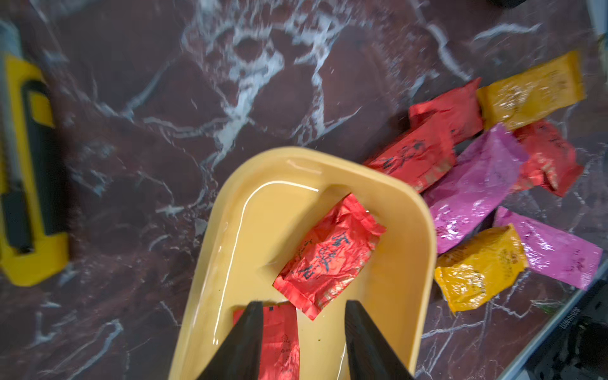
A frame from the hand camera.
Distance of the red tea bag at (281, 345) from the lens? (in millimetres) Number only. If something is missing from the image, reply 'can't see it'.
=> 174
